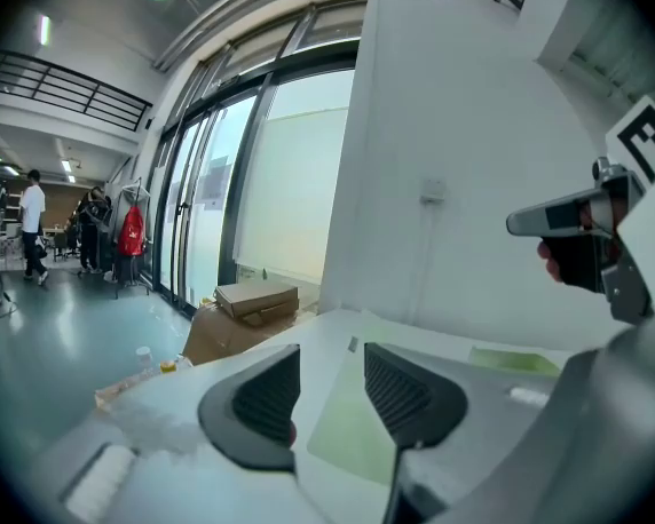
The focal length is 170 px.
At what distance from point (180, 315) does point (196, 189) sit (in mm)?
1403

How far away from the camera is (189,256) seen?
5.117 ft

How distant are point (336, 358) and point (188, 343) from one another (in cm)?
57.2

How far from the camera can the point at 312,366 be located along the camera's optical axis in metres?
0.319

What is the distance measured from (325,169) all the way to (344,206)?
1.747ft

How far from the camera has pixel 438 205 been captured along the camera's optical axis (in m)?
0.557

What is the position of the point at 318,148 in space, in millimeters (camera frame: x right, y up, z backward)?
(-60, 773, -1036)

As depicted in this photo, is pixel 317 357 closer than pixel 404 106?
Yes

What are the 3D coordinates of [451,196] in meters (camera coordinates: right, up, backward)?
(0.464, 0.245, -0.536)

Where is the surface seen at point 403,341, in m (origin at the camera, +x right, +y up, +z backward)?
(0.220, -0.232, -0.452)

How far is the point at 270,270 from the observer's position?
1.207 m

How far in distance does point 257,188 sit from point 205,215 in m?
0.666

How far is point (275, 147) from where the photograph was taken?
116.7cm

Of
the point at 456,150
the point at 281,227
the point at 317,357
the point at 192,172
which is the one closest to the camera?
the point at 317,357

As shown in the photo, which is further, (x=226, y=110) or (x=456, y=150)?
(x=226, y=110)

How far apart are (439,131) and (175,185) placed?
8.815 feet

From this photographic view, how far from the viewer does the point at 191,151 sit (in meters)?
1.493

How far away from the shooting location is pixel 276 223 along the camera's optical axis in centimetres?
117.4

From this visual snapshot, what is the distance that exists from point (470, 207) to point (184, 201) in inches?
91.31

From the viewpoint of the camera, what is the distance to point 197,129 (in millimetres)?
1474

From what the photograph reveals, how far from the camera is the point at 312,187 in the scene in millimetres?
1063

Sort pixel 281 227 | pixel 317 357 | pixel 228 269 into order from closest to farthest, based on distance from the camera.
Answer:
pixel 317 357
pixel 281 227
pixel 228 269
